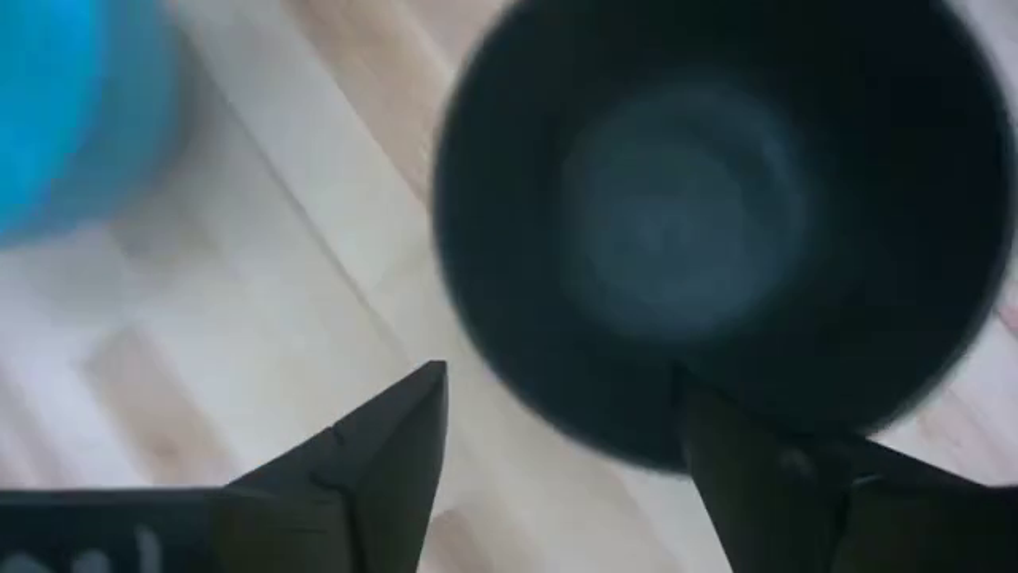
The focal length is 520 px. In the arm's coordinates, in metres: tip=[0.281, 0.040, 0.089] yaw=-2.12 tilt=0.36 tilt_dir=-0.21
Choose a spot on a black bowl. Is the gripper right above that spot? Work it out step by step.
Black bowl: pixel (722, 185)
Going straight down, the gripper lands at: (566, 343)
Error right in the image: about 0.056 m
Error up in the image: about 0.056 m
Image right, in the arm's axes = (cos(yaw), sin(yaw)) = (cos(-2.12), sin(-2.12)) = (-0.522, -0.853)
Image up, in the arm's axes = (-sin(yaw), cos(yaw)) = (0.853, -0.522)
Move = error right * image right + error up * image up = 0.056 * (-0.522, -0.853) + 0.056 * (0.853, -0.522) = (0.019, -0.077) m
Goal = tip + move = (0.281, 0.040) + (0.019, -0.077) = (0.300, -0.037) m
Length of the move = sqrt(0.019^2 + (-0.077)^2) = 0.079 m
Lined up (within 0.02 m)? 0.079 >= 0.02, so no
